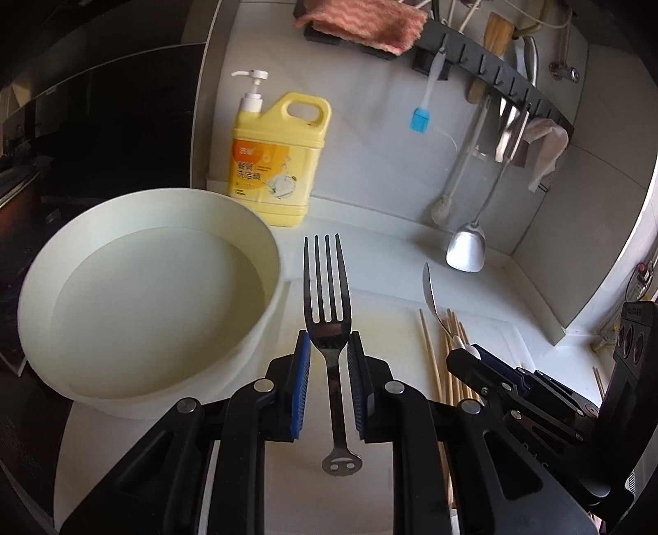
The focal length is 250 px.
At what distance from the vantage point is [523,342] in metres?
0.326

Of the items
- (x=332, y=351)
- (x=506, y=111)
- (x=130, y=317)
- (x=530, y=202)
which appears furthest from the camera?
(x=530, y=202)

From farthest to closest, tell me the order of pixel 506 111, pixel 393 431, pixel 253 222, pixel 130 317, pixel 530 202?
pixel 530 202 > pixel 506 111 > pixel 253 222 > pixel 130 317 > pixel 393 431

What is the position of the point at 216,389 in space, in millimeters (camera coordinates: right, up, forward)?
(-83, -85, 161)

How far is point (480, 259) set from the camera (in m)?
0.444

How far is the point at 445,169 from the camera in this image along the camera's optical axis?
1.381 feet

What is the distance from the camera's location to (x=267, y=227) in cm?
25.2

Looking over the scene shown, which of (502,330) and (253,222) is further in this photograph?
(502,330)

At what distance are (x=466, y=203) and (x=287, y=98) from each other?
399 mm

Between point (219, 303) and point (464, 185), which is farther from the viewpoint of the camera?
point (464, 185)

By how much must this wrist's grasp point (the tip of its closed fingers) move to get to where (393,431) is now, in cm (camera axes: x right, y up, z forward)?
(2.0, -1.2, -6.7)

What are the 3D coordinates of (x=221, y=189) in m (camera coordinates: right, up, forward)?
(-0.204, 0.163, 0.428)

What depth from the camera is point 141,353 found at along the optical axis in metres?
0.166

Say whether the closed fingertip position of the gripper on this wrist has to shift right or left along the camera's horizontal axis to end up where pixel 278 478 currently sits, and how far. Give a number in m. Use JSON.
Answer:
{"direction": "left", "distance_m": 0.036}

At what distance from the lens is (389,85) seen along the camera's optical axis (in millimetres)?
328

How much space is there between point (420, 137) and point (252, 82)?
298 mm

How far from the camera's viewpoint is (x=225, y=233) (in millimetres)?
305

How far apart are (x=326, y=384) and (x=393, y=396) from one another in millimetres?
155

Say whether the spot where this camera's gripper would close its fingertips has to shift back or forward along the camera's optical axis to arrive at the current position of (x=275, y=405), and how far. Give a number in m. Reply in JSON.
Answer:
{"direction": "back", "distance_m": 0.058}

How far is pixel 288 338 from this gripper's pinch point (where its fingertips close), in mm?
119

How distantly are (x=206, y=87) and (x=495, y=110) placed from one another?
511 millimetres

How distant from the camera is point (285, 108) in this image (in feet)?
0.988

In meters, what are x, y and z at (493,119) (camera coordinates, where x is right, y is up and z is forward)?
(0.319, 0.301, 0.342)

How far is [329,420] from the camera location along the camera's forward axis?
18.4 centimetres

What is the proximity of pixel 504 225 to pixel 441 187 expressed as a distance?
215mm

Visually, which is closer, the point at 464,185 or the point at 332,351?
the point at 332,351

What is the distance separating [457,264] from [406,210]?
0.482ft
